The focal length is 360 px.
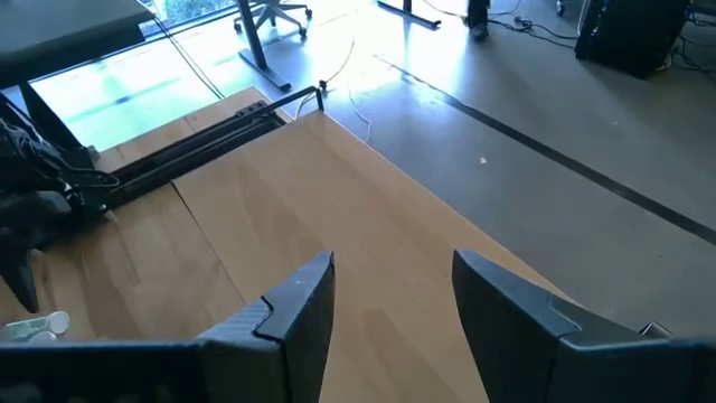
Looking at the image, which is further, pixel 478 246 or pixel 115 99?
pixel 115 99

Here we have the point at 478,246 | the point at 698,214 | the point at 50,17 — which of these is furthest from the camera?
the point at 698,214

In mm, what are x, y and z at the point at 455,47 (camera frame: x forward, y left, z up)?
(2651, -664, 1127)

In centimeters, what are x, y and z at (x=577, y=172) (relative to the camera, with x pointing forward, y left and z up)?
(170.3, -100.5, 13.3)

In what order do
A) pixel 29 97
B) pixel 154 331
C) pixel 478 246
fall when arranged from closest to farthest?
pixel 478 246 → pixel 154 331 → pixel 29 97

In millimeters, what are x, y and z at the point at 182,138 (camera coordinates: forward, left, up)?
(706, 357, 123)

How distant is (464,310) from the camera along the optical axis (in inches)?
3.79

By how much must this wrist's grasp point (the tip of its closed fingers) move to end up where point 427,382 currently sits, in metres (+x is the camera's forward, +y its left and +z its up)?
(0.137, -0.032, -0.105)

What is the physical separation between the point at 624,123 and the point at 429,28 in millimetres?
1640

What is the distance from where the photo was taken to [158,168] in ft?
2.073

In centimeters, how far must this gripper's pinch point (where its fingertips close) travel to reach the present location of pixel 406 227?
23.1

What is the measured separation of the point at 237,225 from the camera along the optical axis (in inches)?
13.87

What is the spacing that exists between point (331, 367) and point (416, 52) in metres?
2.715

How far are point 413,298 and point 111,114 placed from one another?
9.364 feet

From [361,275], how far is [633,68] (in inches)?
105.68

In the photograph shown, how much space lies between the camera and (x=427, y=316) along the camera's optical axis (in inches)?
10.96

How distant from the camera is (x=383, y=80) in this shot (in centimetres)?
242.9

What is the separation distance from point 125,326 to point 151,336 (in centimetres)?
4.1

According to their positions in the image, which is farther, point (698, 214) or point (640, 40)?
point (640, 40)

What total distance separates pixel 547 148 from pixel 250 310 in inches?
80.13

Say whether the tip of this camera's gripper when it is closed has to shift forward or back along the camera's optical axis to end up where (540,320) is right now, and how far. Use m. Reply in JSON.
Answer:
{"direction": "back", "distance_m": 0.044}

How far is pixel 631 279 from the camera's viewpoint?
132.1 cm

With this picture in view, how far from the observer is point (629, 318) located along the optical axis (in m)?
1.226

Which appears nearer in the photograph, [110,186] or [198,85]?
[110,186]

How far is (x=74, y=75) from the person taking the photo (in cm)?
288.6

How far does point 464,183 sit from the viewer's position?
1733mm

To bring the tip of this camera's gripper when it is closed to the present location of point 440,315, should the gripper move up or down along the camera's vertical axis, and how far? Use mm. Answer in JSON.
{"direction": "down", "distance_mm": 69}
